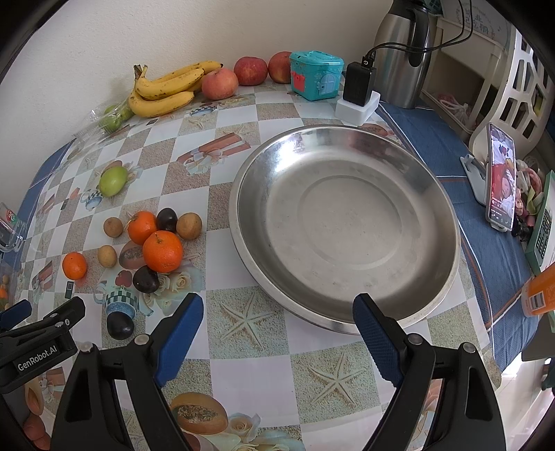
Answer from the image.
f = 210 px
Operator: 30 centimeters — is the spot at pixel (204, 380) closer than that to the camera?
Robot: yes
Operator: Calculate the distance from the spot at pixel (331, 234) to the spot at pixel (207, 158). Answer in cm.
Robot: In the real scene, the spot at pixel (331, 234) and the spot at pixel (207, 158) are separated by 18.5 centimeters, point to point.
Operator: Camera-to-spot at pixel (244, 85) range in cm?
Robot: The spot at pixel (244, 85) appears at a camera distance of 36.7 centimeters.
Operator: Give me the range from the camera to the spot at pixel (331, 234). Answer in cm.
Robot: In camera coordinates, the spot at pixel (331, 234) has a depth of 19.9 centimeters.
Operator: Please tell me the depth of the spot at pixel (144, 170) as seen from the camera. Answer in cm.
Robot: The picture puts the spot at pixel (144, 170) at a depth of 26.0 centimeters.
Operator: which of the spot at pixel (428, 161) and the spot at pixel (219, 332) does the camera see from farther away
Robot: Seen from the camera, of the spot at pixel (428, 161) and the spot at pixel (219, 332) the further one is the spot at pixel (428, 161).
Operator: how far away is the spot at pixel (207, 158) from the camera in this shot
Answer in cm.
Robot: The spot at pixel (207, 158) lies at roughly 25.6 centimeters from the camera.
